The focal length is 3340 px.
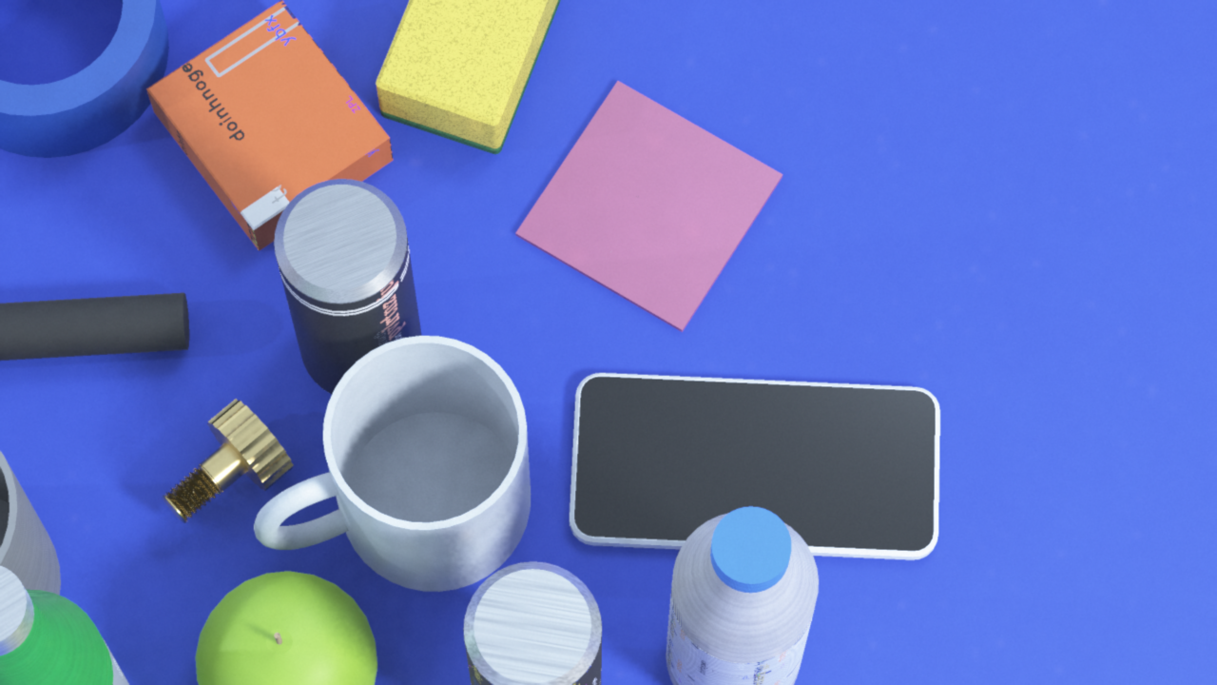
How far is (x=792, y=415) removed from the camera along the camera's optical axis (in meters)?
1.44

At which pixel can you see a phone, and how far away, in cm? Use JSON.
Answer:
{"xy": [756, 454], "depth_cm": 143.4}

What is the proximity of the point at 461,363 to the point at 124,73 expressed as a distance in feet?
0.68

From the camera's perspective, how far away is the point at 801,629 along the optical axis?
1294mm

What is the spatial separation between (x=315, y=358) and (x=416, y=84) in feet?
0.45

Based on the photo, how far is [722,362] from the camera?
145.6 cm

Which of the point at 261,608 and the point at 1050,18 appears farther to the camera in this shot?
the point at 1050,18

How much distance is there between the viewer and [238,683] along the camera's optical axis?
4.411ft

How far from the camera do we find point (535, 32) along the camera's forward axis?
1.47 metres

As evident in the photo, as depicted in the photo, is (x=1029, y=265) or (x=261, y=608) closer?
(x=261, y=608)

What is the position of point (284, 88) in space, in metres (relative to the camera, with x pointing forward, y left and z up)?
(1.467, 0.142, 0.112)

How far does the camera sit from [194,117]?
1463mm

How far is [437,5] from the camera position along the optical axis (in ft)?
4.83

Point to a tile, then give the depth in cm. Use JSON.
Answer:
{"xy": [649, 205], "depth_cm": 147.6}

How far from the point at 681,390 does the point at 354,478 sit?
0.15 meters

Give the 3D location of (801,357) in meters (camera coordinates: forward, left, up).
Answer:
(1.457, -0.084, -0.006)

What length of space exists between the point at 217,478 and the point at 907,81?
0.36 meters

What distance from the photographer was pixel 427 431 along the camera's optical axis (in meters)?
1.44
